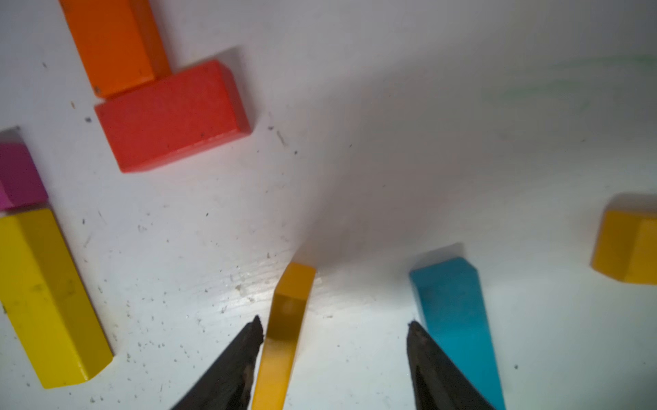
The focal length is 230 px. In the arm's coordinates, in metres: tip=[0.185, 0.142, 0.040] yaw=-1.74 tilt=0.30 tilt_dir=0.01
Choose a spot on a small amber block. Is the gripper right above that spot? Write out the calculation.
Small amber block: pixel (286, 319)
Spot straight below the gripper: (332, 289)
Offset right in the picture: about -0.019 m
Offset up in the picture: about 0.004 m
Picture right, in the arm's axes = (cos(yaw), sin(yaw)) = (cos(-1.74), sin(-1.74)) = (-0.168, -0.986)
Picture up, in the arm's axes = (-sin(yaw), cos(yaw)) = (0.986, -0.168)
Move = offset right * picture right + offset up * picture up = -0.019 * (-0.168, -0.986) + 0.004 * (0.986, -0.168) = (0.007, 0.018) m
Goal = tip + move = (0.185, 0.142) + (0.007, 0.018) = (0.192, 0.160) m
Length of the move = sqrt(0.007^2 + 0.018^2) = 0.019 m
Lined up (within 0.02 m)? 0.019 < 0.02, so yes
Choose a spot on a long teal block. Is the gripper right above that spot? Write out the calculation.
Long teal block: pixel (455, 312)
Spot straight below the gripper: (332, 289)
Offset right in the picture: about 0.061 m
Offset up in the picture: about -0.001 m
Picture right, in the arm's axes = (cos(yaw), sin(yaw)) = (cos(-1.74), sin(-1.74)) = (-0.168, -0.986)
Picture up, in the arm's axes = (-sin(yaw), cos(yaw)) = (0.986, -0.168)
Move = offset right * picture right + offset up * picture up = 0.061 * (-0.168, -0.986) + (-0.001) * (0.986, -0.168) = (-0.011, -0.060) m
Goal = tip + move = (0.185, 0.142) + (-0.011, -0.060) = (0.174, 0.082) m
Length of the move = sqrt((-0.011)^2 + (-0.060)^2) = 0.061 m
Lined up (within 0.02 m)? 0.061 >= 0.02, so no
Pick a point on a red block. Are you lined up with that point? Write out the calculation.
Red block: pixel (170, 117)
Spot straight below the gripper: (332, 289)
Offset right in the picture: about -0.071 m
Offset up in the picture: about 0.083 m
Picture right, in the arm's axes = (cos(yaw), sin(yaw)) = (cos(-1.74), sin(-1.74)) = (-0.168, -0.986)
Picture up, in the arm's axes = (-sin(yaw), cos(yaw)) = (0.986, -0.168)
Move = offset right * picture right + offset up * picture up = -0.071 * (-0.168, -0.986) + 0.083 * (0.986, -0.168) = (0.094, 0.056) m
Goal = tip + move = (0.185, 0.142) + (0.094, 0.056) = (0.279, 0.198) m
Length of the move = sqrt(0.094^2 + 0.056^2) = 0.109 m
Lined up (within 0.02 m)? 0.109 >= 0.02, so no
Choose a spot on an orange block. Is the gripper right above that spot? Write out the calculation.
Orange block: pixel (114, 43)
Spot straight below the gripper: (332, 289)
Offset right in the picture: about -0.093 m
Offset up in the picture: about 0.111 m
Picture right, in the arm's axes = (cos(yaw), sin(yaw)) = (cos(-1.74), sin(-1.74)) = (-0.168, -0.986)
Picture up, in the arm's axes = (-sin(yaw), cos(yaw)) = (0.986, -0.168)
Move = offset right * picture right + offset up * picture up = -0.093 * (-0.168, -0.986) + 0.111 * (0.986, -0.168) = (0.125, 0.073) m
Goal = tip + move = (0.185, 0.142) + (0.125, 0.073) = (0.310, 0.215) m
Length of the move = sqrt(0.125^2 + 0.073^2) = 0.145 m
Lined up (within 0.02 m)? 0.145 >= 0.02, so no
